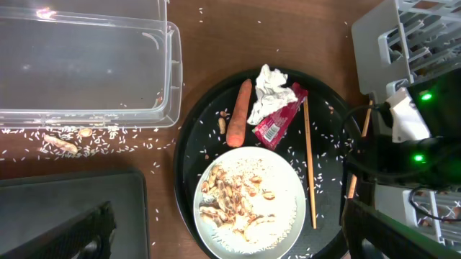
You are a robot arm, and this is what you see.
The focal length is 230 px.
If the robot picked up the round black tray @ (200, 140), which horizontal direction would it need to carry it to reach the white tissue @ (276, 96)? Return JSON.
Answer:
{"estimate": "right"}
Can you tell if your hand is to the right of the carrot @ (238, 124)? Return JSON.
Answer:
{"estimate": false}
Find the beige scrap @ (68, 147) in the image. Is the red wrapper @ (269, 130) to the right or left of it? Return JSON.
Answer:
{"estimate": "right"}
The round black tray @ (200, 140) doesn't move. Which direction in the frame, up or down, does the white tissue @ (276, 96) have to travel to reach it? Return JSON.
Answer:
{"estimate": "down"}
